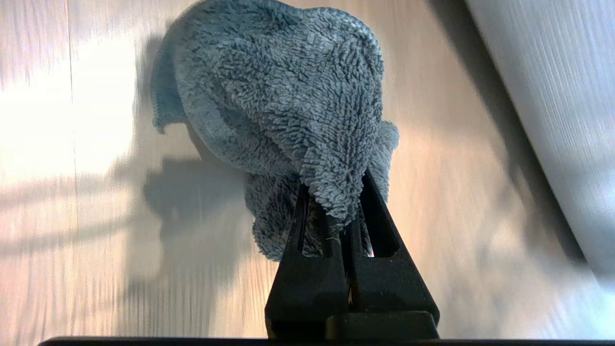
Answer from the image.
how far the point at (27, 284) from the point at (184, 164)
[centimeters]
Around 13.8 centimeters.
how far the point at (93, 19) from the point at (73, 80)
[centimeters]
Around 4.0 centimeters.
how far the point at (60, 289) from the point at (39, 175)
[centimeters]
Around 8.8 centimeters.
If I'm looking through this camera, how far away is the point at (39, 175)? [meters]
0.203 meters.
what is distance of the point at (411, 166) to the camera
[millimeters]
Approximately 318 millimeters.
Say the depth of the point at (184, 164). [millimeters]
234 millimeters or so.
